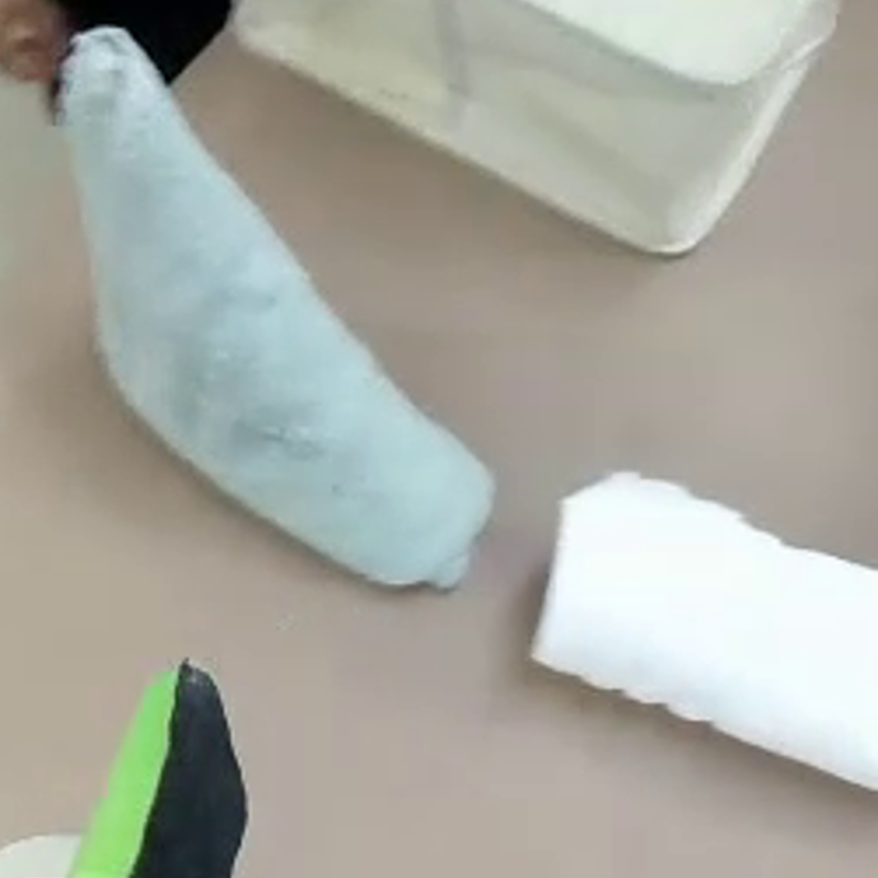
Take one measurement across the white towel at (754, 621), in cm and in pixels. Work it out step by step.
Actual size ≈ 7.6 cm
Endpoints: (717, 726), (782, 545)
Size in pixels = sqrt((782 - 717)^2 + (726 - 545)^2) = 192 px
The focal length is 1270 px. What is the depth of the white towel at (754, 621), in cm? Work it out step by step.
Depth = focal length * actual size / size in pixels = 1270 * 7.6 / 192 = 50.3 cm
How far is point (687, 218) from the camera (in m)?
0.598
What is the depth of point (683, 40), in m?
0.681
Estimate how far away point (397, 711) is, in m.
0.523
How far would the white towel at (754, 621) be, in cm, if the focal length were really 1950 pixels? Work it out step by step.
Depth = focal length * actual size / size in pixels = 1950 * 7.6 / 192 = 77.2 cm
